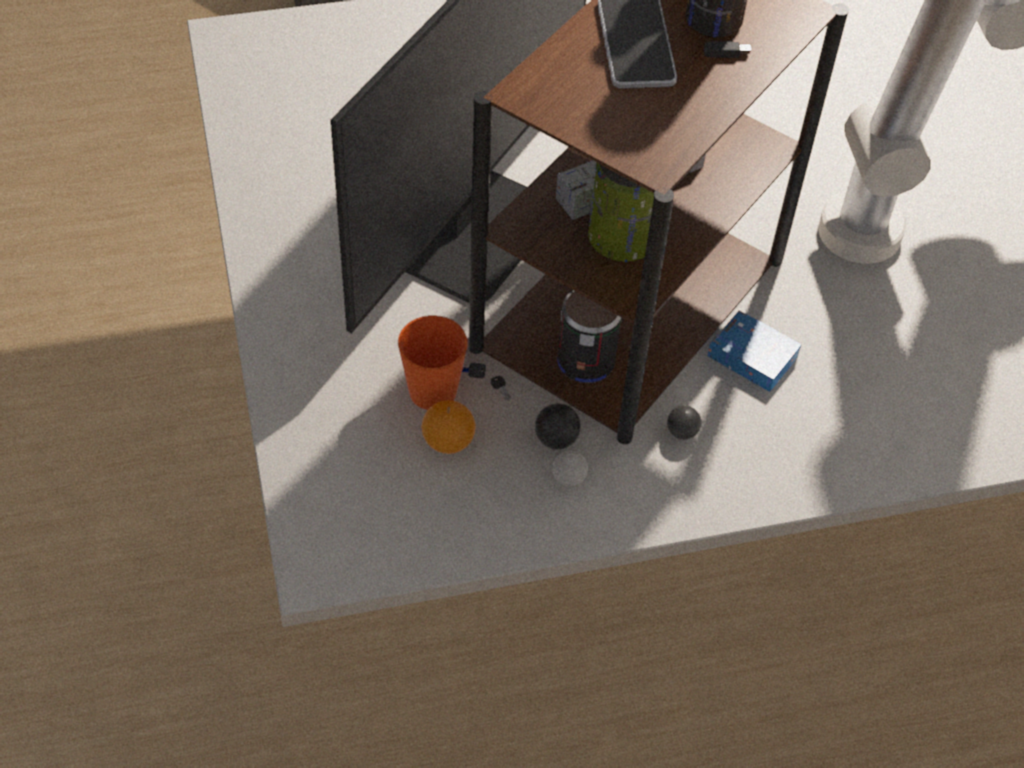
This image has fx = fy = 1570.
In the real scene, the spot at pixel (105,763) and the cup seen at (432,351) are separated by 3.4 feet, point to point.
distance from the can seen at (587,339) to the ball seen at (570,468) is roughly 0.5 feet
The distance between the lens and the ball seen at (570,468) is 6.1 feet.
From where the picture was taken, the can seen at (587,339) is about 6.3 feet away.
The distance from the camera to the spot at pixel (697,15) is 5.7 feet.
